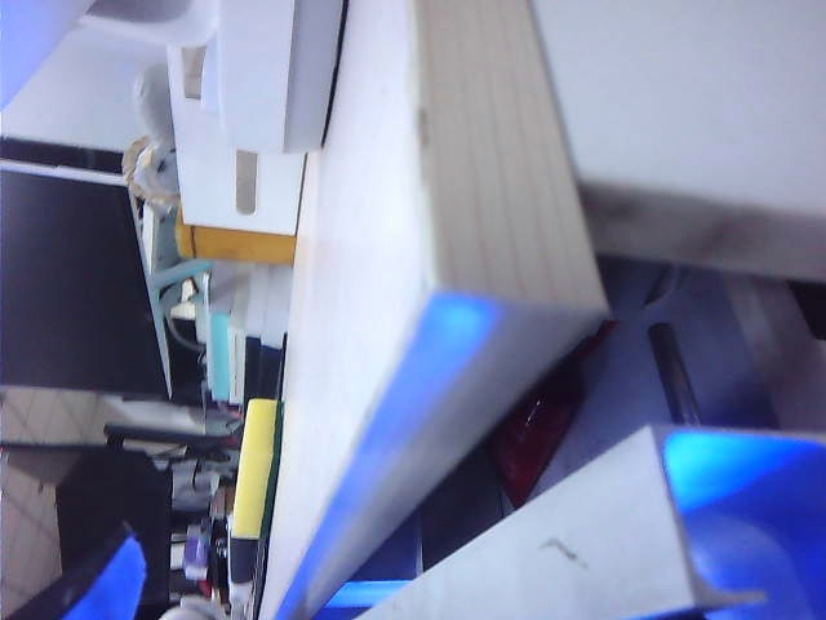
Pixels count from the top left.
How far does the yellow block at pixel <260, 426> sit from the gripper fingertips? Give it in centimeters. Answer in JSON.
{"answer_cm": 43.1}
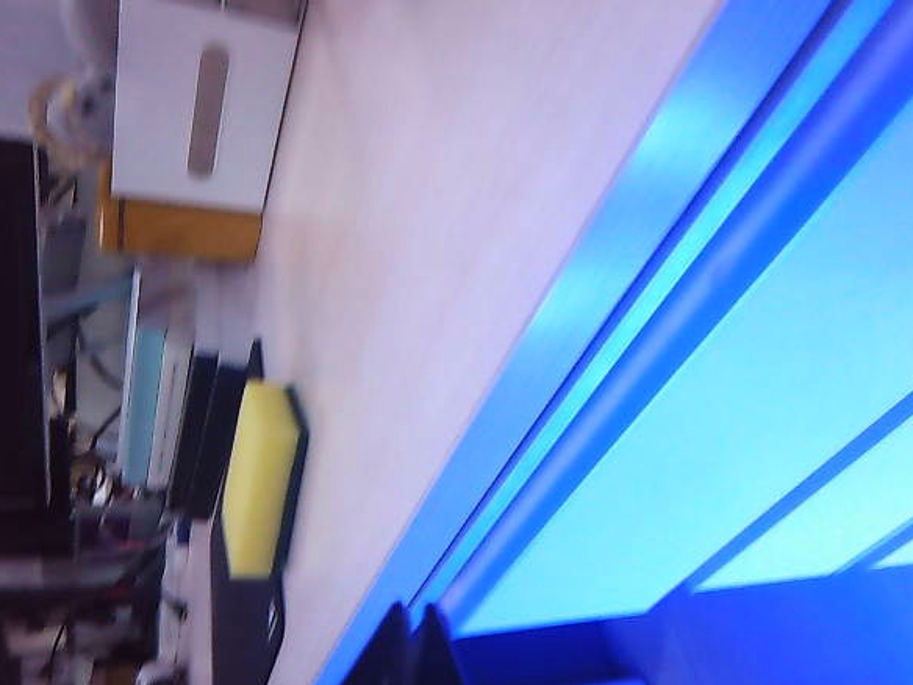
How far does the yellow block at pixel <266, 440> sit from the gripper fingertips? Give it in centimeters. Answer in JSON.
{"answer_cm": 34.5}
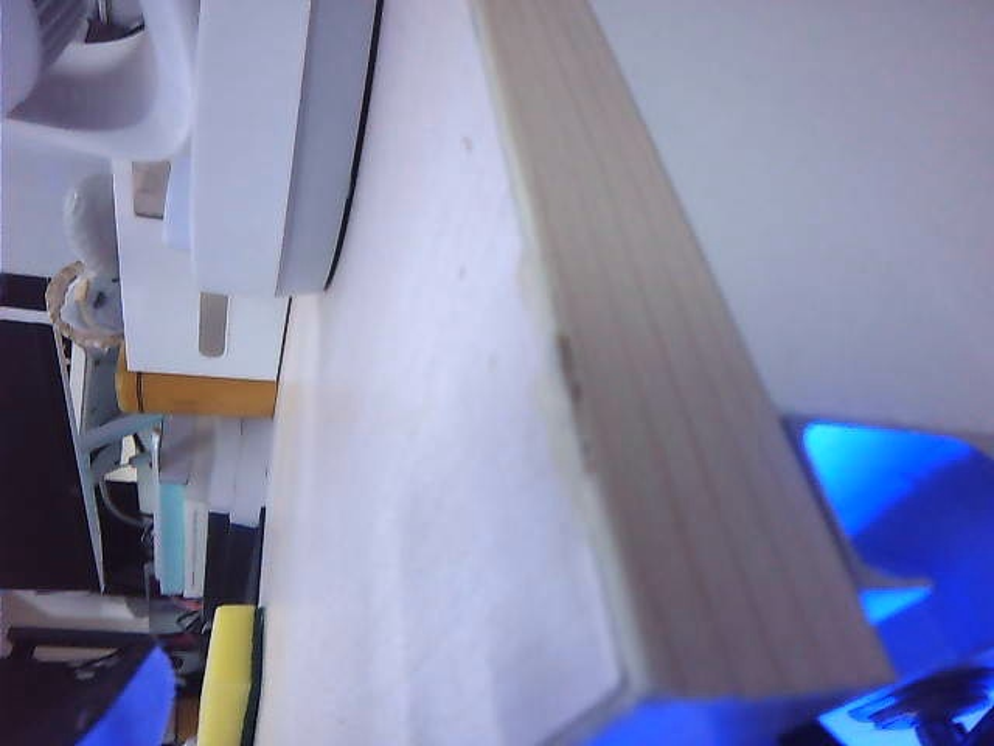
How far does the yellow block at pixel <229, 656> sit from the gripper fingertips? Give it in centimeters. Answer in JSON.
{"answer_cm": 41.1}
